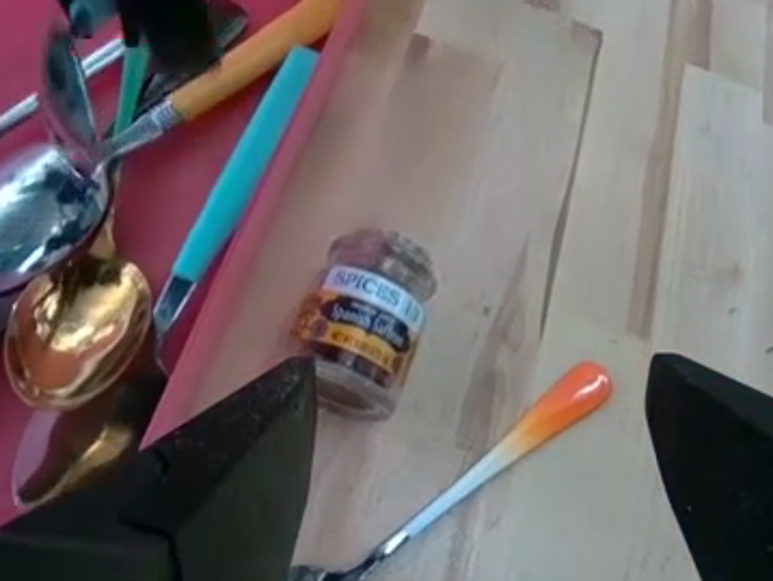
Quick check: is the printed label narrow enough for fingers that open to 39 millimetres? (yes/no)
yes
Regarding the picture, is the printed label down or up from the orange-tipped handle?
up
